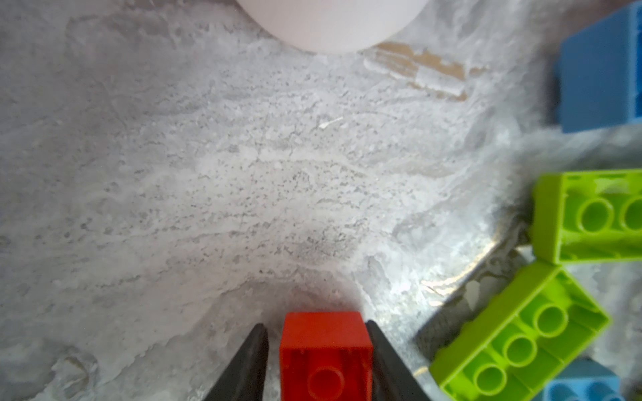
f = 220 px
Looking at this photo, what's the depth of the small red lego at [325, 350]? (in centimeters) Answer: around 7.8 centimetres
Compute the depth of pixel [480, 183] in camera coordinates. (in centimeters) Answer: around 9.3 centimetres
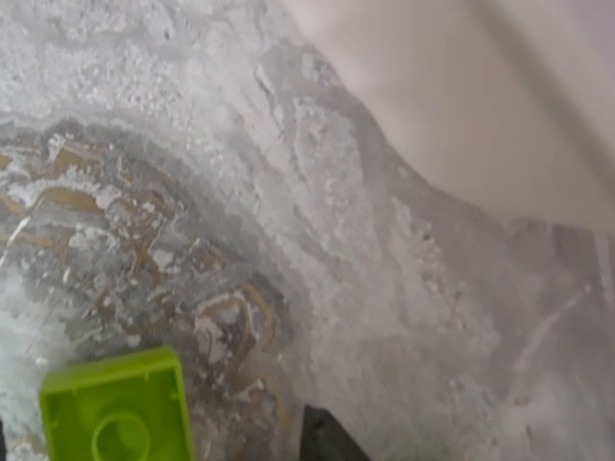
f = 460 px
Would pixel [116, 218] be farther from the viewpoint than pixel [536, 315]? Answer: no
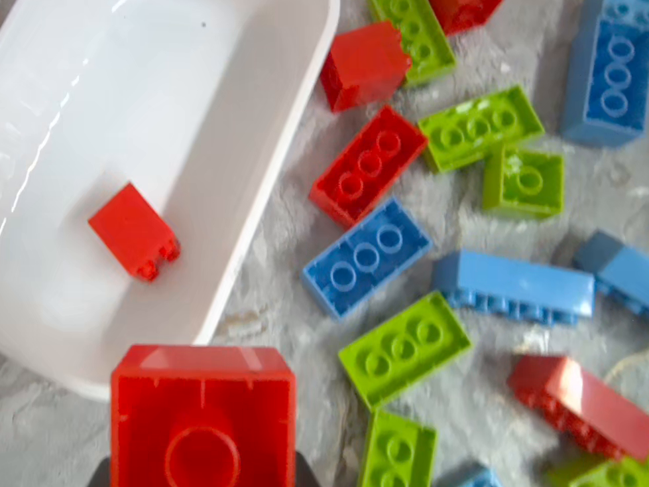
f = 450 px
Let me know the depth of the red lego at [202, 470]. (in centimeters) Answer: around 7.5 centimetres
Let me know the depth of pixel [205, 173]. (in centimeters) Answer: around 26.5 centimetres
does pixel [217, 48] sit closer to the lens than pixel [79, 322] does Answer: no
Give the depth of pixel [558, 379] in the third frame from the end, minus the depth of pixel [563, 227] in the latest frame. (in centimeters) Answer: -20.7 centimetres
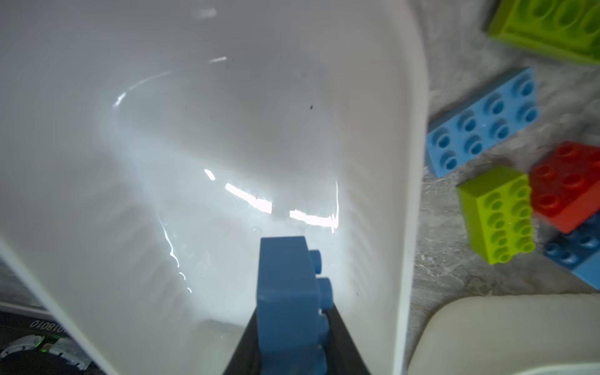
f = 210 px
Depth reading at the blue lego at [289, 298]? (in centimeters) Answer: around 6.2 centimetres
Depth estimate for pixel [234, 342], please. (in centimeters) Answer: around 19.0 centimetres
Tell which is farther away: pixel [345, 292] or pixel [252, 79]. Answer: pixel [345, 292]
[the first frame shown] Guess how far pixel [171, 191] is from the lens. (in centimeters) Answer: around 9.3 centimetres
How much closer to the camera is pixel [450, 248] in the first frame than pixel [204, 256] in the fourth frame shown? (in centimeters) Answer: 6.8 centimetres
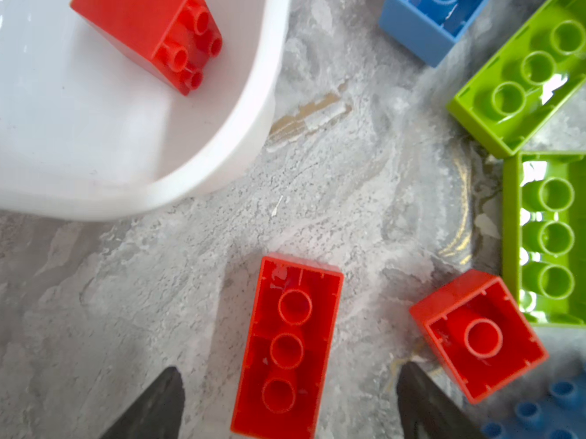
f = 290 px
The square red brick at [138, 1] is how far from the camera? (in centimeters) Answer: around 10.5 centimetres
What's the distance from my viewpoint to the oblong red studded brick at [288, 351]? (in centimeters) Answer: around 11.8 centimetres
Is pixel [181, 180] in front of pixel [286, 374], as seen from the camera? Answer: yes
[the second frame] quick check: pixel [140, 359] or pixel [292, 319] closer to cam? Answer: pixel [140, 359]
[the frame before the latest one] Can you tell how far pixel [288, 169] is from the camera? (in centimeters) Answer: around 13.5 centimetres
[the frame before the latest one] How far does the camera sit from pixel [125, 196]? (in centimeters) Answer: around 13.0 centimetres
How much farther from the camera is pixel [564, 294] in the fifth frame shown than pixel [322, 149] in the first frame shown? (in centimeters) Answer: 2.5 centimetres
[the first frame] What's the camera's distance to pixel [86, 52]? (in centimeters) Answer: around 8.6 centimetres
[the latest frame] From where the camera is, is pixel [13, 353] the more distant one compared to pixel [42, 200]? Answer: yes
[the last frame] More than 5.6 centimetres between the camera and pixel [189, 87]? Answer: yes
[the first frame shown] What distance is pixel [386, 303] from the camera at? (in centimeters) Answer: around 9.9 centimetres
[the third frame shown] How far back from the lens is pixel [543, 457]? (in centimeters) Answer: around 27.5 centimetres
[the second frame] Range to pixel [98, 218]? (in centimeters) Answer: around 10.5 centimetres
